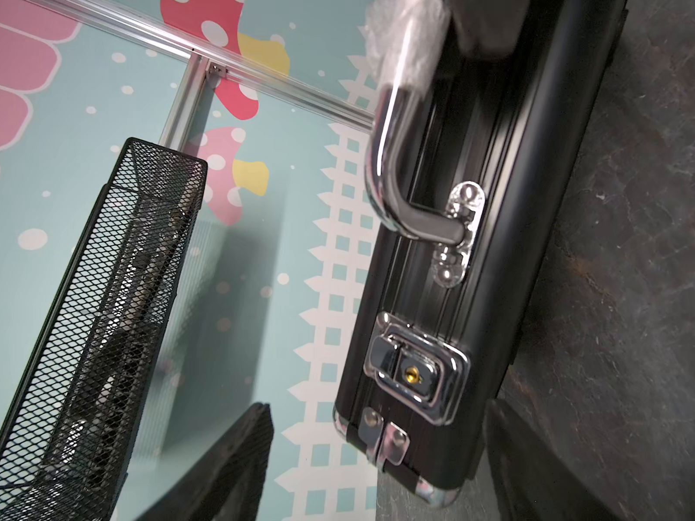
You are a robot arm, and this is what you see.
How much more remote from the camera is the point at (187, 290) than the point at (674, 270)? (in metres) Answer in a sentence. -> From the viewpoint, the point at (187, 290) is farther than the point at (674, 270) by approximately 0.351 metres.
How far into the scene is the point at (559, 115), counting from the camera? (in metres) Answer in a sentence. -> In camera coordinates, the point at (559, 115) has a depth of 0.088 metres.
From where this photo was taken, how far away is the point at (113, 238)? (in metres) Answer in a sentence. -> The point at (113, 238) has a depth from the camera of 0.343 metres.
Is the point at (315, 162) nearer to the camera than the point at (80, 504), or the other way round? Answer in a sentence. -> When the point at (80, 504) and the point at (315, 162) are compared by distance to the camera, the closer is the point at (80, 504).
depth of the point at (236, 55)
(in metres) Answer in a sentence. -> Along the camera's viewing axis, the point at (236, 55) is 0.612 metres out.
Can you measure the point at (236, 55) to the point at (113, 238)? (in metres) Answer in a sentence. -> The distance from the point at (236, 55) to the point at (113, 238) is 0.458 metres.
